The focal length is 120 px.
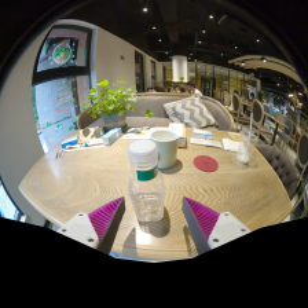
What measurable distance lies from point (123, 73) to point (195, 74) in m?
4.280

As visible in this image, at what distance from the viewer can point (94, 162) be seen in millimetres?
399

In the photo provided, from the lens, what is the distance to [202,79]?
4833mm

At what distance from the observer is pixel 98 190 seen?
29.1 centimetres

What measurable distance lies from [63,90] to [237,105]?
3333mm

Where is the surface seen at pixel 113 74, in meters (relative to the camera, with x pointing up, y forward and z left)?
(1.607, 1.962, 0.833)

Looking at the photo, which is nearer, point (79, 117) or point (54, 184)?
point (54, 184)

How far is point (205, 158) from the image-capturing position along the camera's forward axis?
40.1 centimetres

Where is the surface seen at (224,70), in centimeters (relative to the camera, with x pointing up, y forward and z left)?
(425.6, 418.1, -362.7)

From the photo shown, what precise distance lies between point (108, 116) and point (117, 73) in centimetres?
225.8

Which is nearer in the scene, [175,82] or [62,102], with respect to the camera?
[62,102]

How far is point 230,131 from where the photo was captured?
3.238 ft

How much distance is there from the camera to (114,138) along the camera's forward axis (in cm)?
53.4

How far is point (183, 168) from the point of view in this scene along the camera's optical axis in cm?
36.5

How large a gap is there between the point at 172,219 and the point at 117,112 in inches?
20.64

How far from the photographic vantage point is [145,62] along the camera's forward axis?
373.9 centimetres
